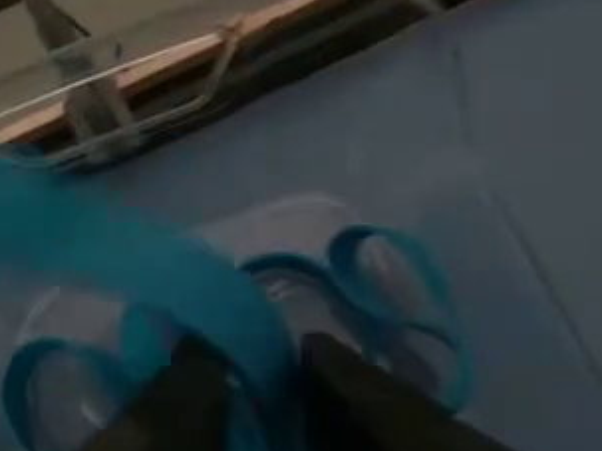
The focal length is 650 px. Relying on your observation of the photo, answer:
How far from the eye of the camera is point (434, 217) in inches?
9.82

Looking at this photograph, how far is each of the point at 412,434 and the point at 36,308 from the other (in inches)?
7.91

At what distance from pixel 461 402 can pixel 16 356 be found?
154 millimetres

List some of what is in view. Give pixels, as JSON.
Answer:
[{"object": "blurred teal band", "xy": [88, 237]}]

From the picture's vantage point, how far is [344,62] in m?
0.276

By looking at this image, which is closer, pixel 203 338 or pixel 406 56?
pixel 203 338

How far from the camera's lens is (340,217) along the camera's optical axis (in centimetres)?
24.8

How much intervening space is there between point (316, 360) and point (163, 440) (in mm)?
34

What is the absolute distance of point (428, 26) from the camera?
281mm

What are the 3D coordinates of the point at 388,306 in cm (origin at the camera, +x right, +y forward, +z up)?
(3.0, 23.3, -2.9)

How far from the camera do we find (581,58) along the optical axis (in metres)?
0.273

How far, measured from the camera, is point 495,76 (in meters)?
0.271

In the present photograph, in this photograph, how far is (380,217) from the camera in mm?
250

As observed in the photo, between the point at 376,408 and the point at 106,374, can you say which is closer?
the point at 376,408

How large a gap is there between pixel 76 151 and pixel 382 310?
13.1 cm

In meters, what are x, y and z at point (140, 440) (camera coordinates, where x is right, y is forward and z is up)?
(-0.017, 0.065, -0.022)

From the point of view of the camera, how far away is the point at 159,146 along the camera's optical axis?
26.3 cm

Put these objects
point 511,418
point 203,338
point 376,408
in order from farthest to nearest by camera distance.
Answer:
point 511,418 > point 203,338 > point 376,408
